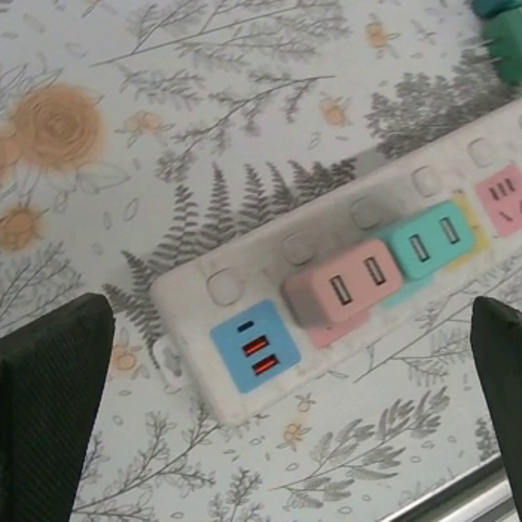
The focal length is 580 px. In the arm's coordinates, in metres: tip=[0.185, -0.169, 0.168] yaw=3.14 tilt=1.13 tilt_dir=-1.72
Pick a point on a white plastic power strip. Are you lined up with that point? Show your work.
White plastic power strip: pixel (189, 319)
Spot straight below the gripper: (208, 337)
Gap right in the picture ≈ -0.009 m
Gap up in the picture ≈ 0.008 m
Picture right, in the arm's axes = (cos(yaw), sin(yaw)) = (cos(3.14), sin(3.14)) = (-1.000, 0.002)
Picture up, in the arm's axes = (-sin(yaw), cos(yaw)) = (-0.002, -1.000)
Move = gap right × picture right + gap up × picture up = -0.009 × (-1.000, 0.002) + 0.008 × (-0.002, -1.000) = (0.009, -0.008) m
New position = tip + move = (0.185, -0.169) + (0.009, -0.008) = (0.194, -0.177) m
Distance to move = √(0.009² + (-0.008)²) = 0.012 m
Lined up (within 0.02 m)? 0.012 < 0.02, so yes
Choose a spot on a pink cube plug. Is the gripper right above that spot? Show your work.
Pink cube plug: pixel (338, 293)
Spot straight below the gripper: (208, 337)
Gap right in the picture ≈ 0.046 m
Gap up in the picture ≈ 0.016 m
Picture right, in the arm's axes = (cos(yaw), sin(yaw)) = (cos(3.14), sin(3.14)) = (-1.000, 0.002)
Picture up, in the arm's axes = (-sin(yaw), cos(yaw)) = (-0.002, -1.000)
Move = gap right × picture right + gap up × picture up = 0.046 × (-1.000, 0.002) + 0.016 × (-0.002, -1.000) = (-0.046, -0.016) m
New position = tip + move = (0.185, -0.169) + (-0.046, -0.016) = (0.139, -0.185) m
Distance to move = √((-0.046)² + (-0.016)²) = 0.049 m
Lined up (within 0.02 m)? 0.049 ≥ 0.02, so no
